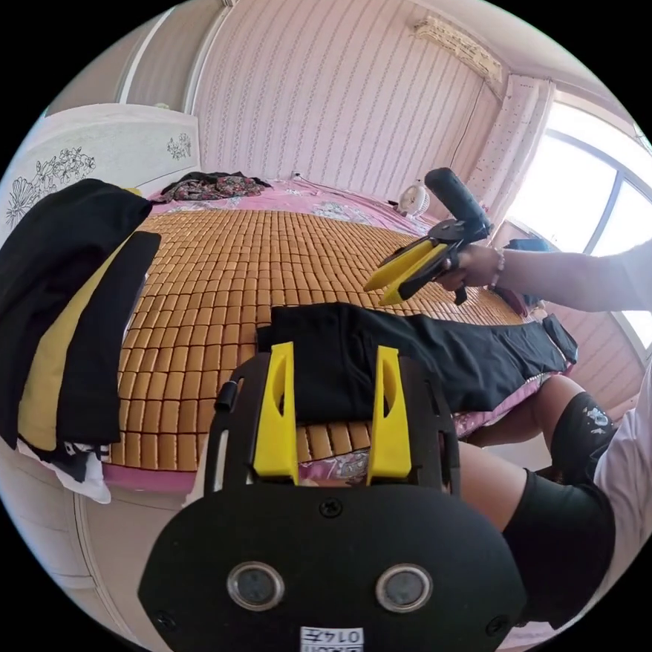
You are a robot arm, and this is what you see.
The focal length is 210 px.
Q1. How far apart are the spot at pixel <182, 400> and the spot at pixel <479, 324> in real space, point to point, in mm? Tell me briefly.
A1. Just about 622 millimetres.

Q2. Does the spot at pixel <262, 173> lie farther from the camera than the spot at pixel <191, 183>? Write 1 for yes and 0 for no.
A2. 1

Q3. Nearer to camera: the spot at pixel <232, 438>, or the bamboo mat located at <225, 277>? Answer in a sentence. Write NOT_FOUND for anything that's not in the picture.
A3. The spot at pixel <232, 438> is the nearer one.

